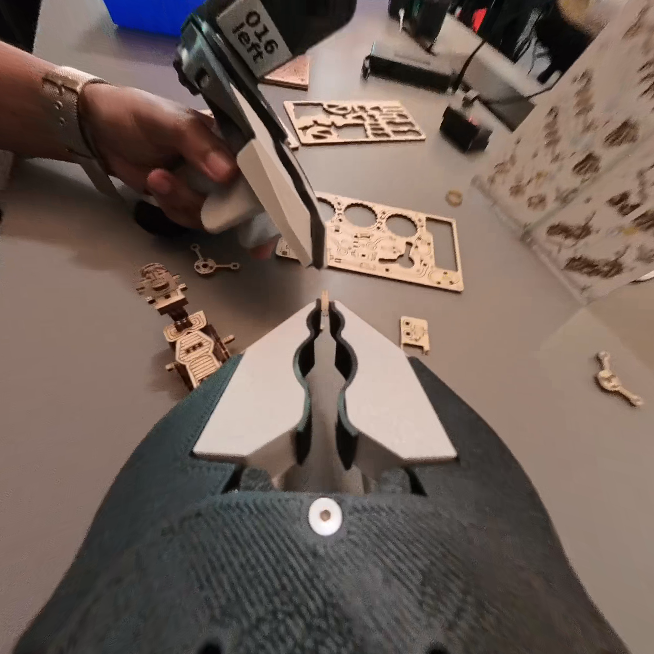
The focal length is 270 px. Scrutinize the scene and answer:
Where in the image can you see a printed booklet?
(584, 177)

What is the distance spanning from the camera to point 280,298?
0.213 m

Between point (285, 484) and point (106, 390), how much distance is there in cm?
12.1

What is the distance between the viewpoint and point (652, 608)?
151 millimetres

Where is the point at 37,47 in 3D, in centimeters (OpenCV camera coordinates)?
(-34.7, -33.5, 32.9)

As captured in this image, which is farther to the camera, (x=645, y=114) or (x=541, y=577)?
(x=645, y=114)

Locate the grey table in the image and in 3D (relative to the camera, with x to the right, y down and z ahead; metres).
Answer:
[495, 354], at (0.133, 0.021, 0.216)

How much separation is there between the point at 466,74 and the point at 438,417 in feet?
2.122

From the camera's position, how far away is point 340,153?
31.5cm

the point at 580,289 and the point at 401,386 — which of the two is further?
the point at 580,289

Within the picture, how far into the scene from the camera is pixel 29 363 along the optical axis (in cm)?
16.6

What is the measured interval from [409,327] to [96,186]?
27.1 centimetres

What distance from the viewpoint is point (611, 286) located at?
238 millimetres

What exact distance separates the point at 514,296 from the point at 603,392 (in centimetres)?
9.7

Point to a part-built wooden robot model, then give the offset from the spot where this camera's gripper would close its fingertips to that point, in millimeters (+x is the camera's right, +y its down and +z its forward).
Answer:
(191, 339), offset (-71, 21, -9)

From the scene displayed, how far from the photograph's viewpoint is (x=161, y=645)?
1.45 inches

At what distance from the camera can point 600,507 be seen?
0.566 ft

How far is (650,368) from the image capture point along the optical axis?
230 millimetres

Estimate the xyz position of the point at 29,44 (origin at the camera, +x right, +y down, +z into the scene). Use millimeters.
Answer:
(-774, -734, 713)

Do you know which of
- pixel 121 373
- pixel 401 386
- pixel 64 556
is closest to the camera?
pixel 401 386
